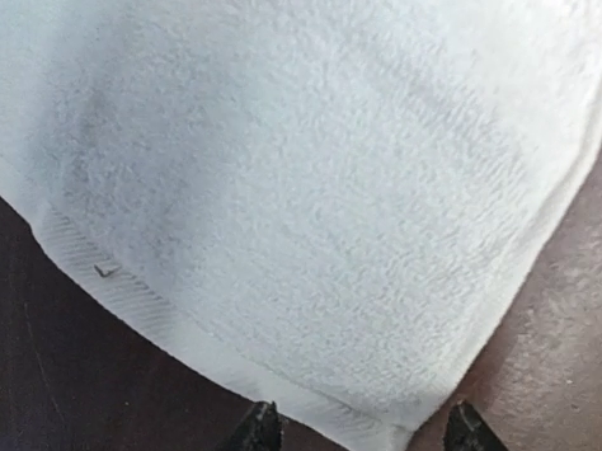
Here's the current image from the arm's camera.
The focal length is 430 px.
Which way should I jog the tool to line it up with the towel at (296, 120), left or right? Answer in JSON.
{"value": "left"}
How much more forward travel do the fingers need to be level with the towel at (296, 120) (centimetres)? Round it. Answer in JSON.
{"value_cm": 3}
